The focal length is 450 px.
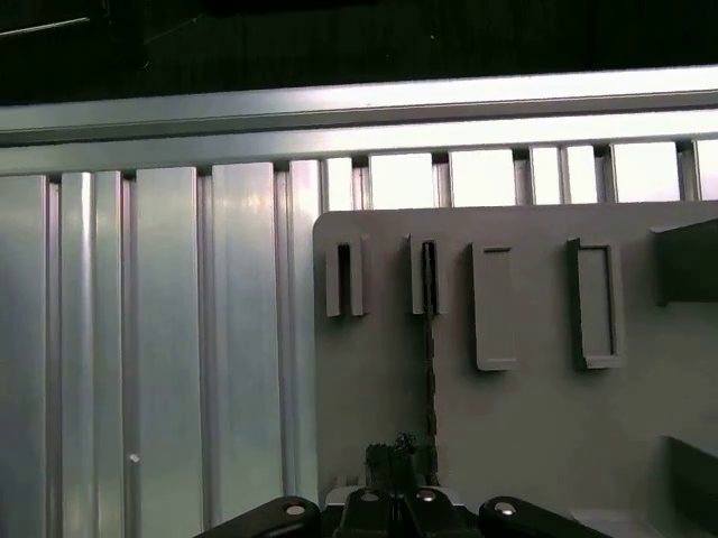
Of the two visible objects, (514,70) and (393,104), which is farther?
(514,70)

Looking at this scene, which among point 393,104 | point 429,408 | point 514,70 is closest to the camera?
point 429,408

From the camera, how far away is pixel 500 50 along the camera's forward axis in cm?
102.8

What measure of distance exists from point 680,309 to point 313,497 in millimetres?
193

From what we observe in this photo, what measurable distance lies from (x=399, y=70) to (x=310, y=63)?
213 millimetres

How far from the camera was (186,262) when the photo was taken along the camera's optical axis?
22.1 centimetres

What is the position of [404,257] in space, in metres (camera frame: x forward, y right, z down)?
(0.211, 0.022, -0.008)

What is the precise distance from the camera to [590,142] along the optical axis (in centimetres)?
21.6

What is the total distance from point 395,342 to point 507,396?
5.7cm

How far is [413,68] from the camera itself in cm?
103.5

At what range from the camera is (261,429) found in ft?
0.71

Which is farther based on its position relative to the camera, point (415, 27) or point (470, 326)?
point (415, 27)

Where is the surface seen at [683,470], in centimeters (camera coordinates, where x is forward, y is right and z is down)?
(19.1, 14.2, 8.5)

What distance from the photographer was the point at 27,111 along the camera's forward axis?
22.6 centimetres

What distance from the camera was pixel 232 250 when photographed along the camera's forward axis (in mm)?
220

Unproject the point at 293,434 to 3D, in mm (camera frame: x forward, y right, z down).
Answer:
(214, -31, 77)

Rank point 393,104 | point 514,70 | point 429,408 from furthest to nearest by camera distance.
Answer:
point 514,70 > point 393,104 > point 429,408

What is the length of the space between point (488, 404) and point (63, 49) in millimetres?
1325

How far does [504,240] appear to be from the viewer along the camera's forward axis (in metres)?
0.21

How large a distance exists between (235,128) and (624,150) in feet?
0.63

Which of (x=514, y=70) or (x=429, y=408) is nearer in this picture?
(x=429, y=408)

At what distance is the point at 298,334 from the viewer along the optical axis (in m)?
0.22

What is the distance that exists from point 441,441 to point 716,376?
0.423ft
